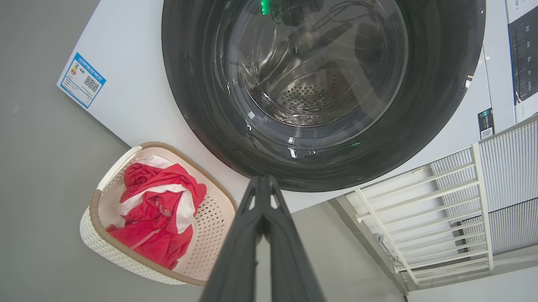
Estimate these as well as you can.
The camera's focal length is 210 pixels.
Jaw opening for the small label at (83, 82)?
around 7.5 centimetres
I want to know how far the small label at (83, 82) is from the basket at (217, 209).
around 41.8 centimetres
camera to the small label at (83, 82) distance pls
around 43.4 centimetres
